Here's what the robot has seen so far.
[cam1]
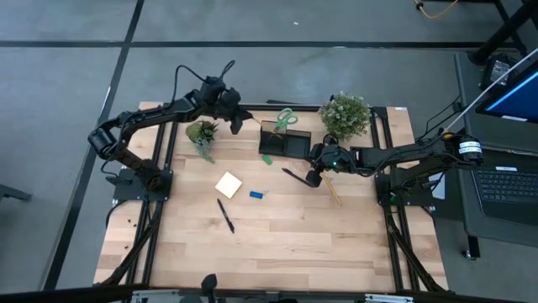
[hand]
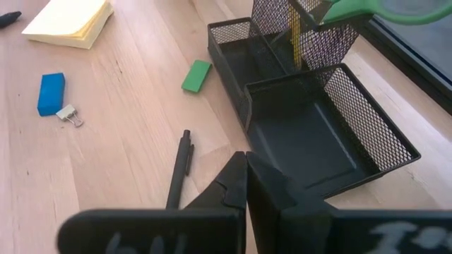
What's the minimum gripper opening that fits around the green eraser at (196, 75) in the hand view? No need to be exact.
Approx. 2 cm.
